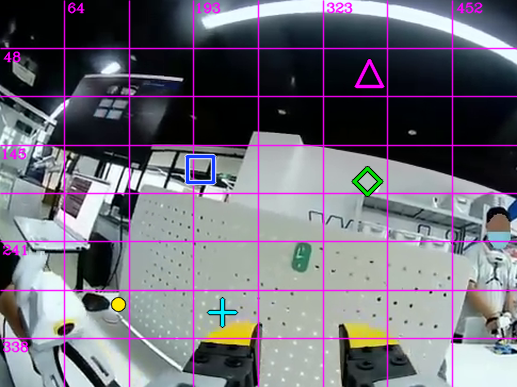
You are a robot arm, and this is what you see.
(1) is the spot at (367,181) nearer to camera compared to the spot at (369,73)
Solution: no
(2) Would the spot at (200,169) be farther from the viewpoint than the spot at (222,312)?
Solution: yes
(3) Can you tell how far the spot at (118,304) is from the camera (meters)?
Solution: approximately 0.48 m
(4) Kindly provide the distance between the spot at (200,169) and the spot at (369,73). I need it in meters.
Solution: approximately 3.50 m
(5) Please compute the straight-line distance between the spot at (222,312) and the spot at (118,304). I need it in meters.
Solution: approximately 0.36 m
